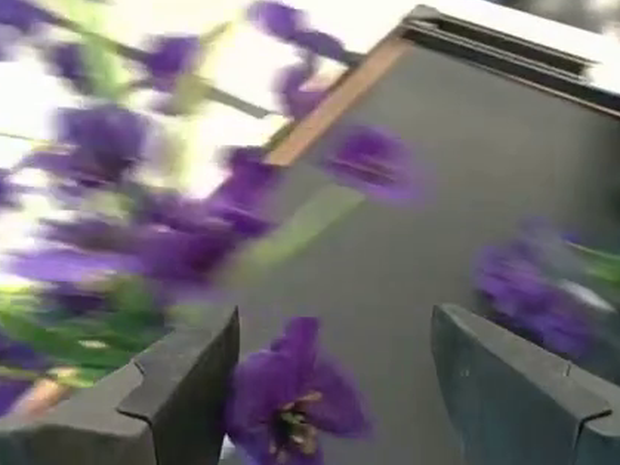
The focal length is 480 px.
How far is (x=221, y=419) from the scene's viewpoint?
3.47 inches

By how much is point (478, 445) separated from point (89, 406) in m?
0.07

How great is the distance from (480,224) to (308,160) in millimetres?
212

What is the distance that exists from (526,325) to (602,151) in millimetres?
297

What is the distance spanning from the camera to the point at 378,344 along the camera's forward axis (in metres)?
0.44

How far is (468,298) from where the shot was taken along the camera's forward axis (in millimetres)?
471

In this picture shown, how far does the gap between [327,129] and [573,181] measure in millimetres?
303

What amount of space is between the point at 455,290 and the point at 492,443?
0.41 m

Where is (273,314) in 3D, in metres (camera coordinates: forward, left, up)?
(0.455, 0.035, -0.078)

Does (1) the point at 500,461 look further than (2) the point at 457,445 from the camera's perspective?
No

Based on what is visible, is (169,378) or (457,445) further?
(457,445)

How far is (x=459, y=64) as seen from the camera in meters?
0.72

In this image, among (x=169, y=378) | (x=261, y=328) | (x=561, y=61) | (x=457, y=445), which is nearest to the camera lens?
(x=169, y=378)

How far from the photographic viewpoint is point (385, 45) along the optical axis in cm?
74.5

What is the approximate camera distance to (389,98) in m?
0.67

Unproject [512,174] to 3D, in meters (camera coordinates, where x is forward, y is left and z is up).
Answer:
(0.582, -0.243, 0.070)

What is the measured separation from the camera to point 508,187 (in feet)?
1.87

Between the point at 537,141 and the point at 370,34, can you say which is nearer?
the point at 537,141

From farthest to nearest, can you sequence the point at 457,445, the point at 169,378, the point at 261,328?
the point at 261,328 > the point at 457,445 > the point at 169,378

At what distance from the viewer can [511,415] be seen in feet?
0.25

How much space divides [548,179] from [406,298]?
25.2cm

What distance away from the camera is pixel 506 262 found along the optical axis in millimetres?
495

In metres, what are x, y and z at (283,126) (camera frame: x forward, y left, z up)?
(0.615, 0.034, 0.135)
